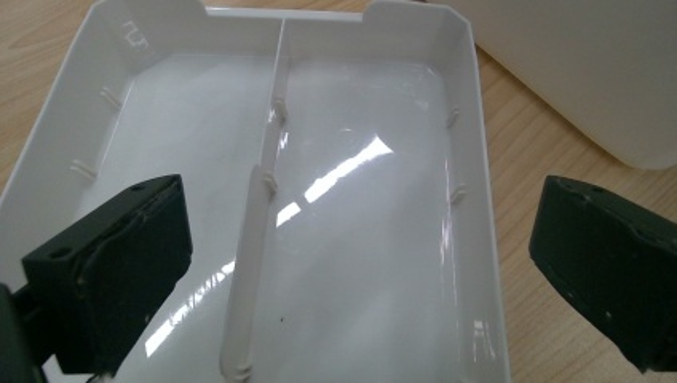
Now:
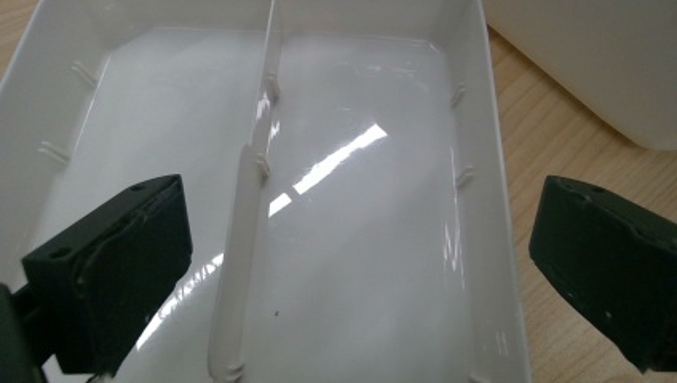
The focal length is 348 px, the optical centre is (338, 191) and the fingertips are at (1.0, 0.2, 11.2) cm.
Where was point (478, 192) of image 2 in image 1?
[469, 208]
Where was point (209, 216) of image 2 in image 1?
[221, 228]
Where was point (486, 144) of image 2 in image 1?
[477, 163]
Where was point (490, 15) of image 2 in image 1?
[484, 41]
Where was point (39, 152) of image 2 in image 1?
[70, 170]
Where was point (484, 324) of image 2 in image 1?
[473, 327]
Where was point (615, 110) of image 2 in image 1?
[601, 131]
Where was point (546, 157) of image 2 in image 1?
[537, 174]
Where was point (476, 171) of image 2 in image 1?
[468, 189]
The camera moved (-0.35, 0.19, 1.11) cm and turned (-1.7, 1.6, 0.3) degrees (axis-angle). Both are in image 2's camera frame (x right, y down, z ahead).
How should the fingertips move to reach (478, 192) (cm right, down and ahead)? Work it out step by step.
Match in image 1: (469, 208)
Lens distortion: small
Corrected for the turn = (469, 208) rotated by (1.7, -1.6, -0.3) degrees = (458, 197)
Parallax in x = 458 − 478 = -20 px
Pixels from centre = 458 − 338 = 120 px
Depth = (focal length × move right − pixels from centre × move ahead) ÷ parallax = (348 × (-0.35) − 120 × 1.11) ÷ (-20) = (-121.8 − 133.2) ÷ (-20) = -255 ÷ (-20) = 12.8 cm
Right of the camera = (x − centre x) × depth ÷ focal length = (478 − 338) × 12.8 ÷ 348 = 5.1 cm
Down from the camera = (y − centre y) × depth ÷ focal length = (192 − 191) × 12.8 ÷ 348 = 0.0 cm
Offset = (right, down, depth) − fingertips = (5.1, 0.0, 12.8) − (1.0, 0.2, 11.2) = (4.1, -0.2, 1.6) cm
Would closing now pinch that exact spot? no
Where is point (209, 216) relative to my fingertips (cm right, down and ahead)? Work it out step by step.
Match in image 1: (221, 228)
Lens distortion: small
Corrected for the turn = (221, 228) rotated by (1.7, -1.6, -0.3) degrees = (211, 219)
Parallax in y = 219 − 216 = 3 px, too small to triangulate
Depth by eye ≈ 13.7 cm
Right of the camera = (x − centre x) × depth ÷ focal length = (209 − 338) × 13.7 ÷ 348 = -5.1 cm
Down from the camera = (y − centre y) × depth ÷ focal length = (216 − 191) × 13.7 ÷ 348 = 1.0 cm
Offset = (right, down, depth) − fingertips = (-5.1, 1.0, 13.7) − (1.0, 0.2, 11.2) = (-6.1, 0.8, 2.5) cm
Would closing now pinch that exact spot? no
